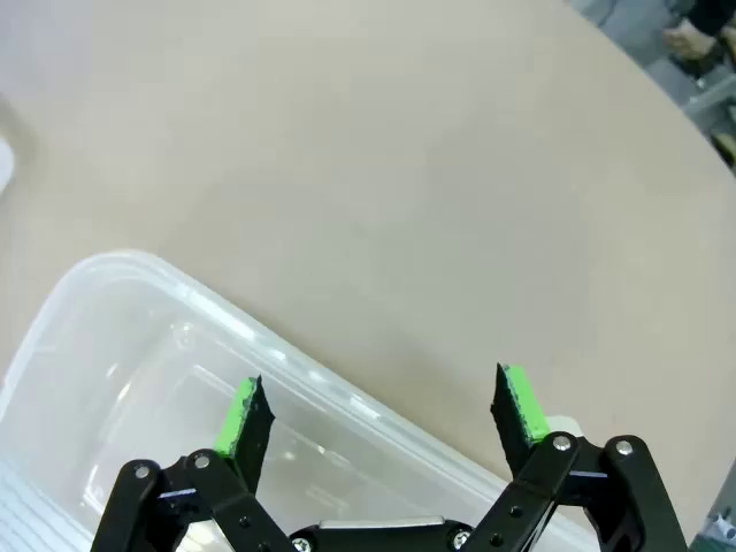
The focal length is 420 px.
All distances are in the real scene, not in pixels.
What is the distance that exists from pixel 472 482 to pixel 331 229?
186 mm

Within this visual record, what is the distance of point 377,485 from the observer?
0.239 metres

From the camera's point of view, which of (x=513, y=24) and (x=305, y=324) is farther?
(x=513, y=24)

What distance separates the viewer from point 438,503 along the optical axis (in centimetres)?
24.3

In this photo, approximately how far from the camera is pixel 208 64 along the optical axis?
25.2 cm

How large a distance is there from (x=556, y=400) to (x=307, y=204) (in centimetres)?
21.1

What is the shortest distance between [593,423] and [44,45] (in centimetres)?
53.9

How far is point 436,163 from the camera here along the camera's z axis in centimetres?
26.7

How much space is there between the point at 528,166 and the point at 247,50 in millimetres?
218

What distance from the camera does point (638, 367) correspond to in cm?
27.5

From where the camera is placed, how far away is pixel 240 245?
243 millimetres

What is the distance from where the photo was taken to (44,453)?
8.13 inches

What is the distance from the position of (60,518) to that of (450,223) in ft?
1.128

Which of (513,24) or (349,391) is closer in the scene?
(349,391)

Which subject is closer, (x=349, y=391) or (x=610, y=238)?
(x=349, y=391)

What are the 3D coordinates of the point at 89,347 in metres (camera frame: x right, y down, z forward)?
(-0.177, 0.040, 0.221)

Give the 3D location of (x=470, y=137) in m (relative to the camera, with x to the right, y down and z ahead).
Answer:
(0.071, -0.102, 0.273)

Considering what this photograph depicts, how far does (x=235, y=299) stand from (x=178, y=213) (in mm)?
66

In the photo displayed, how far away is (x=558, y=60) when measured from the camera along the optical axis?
0.969 ft

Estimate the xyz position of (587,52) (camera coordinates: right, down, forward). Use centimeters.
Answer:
(19.9, -21.2, 30.3)

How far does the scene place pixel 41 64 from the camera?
0.760ft
